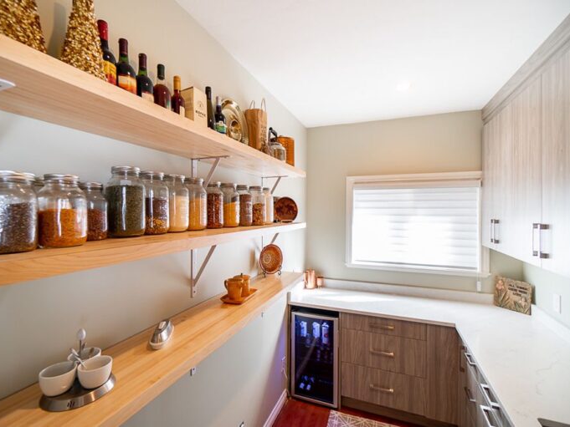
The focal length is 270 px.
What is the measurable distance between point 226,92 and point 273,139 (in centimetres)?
43

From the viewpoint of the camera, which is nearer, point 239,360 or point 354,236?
point 239,360

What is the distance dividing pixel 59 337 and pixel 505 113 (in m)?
2.92

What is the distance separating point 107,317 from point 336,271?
2529 millimetres

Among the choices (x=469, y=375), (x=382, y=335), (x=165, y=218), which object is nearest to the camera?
(x=165, y=218)

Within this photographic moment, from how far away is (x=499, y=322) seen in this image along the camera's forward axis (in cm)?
221

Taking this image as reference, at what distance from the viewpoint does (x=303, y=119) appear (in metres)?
3.02

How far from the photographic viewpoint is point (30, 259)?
1.64 feet

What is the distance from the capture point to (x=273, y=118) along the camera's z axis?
2.38 meters

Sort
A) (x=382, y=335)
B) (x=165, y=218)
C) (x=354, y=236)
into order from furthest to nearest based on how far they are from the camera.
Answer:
(x=354, y=236), (x=382, y=335), (x=165, y=218)

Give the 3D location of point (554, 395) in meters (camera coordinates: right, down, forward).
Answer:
(1.28, 0.87, 1.35)

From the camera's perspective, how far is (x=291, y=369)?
8.52 feet

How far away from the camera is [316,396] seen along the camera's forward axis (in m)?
2.53

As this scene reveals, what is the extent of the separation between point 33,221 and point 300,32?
153 centimetres

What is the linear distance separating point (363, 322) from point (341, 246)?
0.93m

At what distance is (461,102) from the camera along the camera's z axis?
2533mm

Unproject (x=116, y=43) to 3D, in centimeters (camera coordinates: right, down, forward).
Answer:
(-63, -63, 99)

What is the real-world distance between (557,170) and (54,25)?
220 cm

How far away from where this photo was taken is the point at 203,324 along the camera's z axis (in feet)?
3.93

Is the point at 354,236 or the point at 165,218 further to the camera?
the point at 354,236

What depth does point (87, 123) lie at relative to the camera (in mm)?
812

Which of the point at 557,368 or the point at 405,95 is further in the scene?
the point at 405,95

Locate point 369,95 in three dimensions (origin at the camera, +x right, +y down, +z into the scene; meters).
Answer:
(0.73, -1.02, 2.39)
